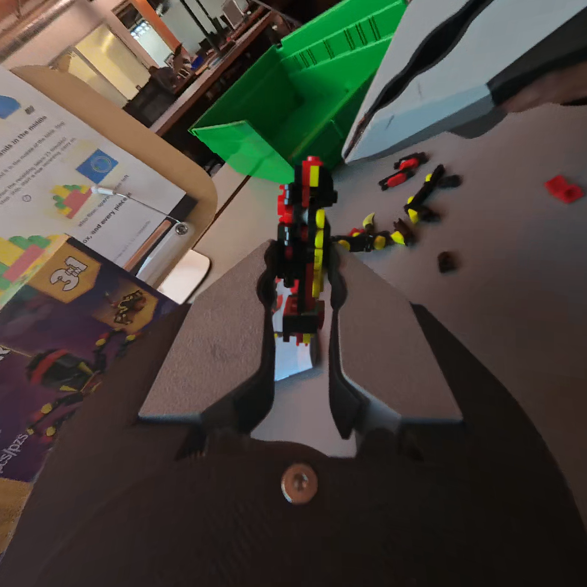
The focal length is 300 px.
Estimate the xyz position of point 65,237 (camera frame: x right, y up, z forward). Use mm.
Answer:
(-157, 40, 212)

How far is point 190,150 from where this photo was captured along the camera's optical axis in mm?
1740

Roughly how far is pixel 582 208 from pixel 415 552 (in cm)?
19.1

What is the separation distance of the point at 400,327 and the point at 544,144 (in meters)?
0.20

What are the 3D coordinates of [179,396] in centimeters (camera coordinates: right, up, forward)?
(-2.5, -2.2, 7.0)

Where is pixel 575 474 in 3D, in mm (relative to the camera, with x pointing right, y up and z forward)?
(99, -63, 108)

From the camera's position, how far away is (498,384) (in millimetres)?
70

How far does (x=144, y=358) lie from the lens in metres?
0.08

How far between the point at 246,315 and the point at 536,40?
0.13m

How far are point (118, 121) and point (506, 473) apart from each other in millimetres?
402

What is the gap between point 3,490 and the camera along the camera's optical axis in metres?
0.21

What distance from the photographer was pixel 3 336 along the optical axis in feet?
0.64

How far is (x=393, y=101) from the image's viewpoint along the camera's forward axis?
12.1 centimetres

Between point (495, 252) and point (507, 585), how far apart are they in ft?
0.54

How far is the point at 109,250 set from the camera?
0.973ft

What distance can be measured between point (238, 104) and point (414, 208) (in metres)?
0.43

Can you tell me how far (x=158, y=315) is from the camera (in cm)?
25.3

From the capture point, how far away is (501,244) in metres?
0.17
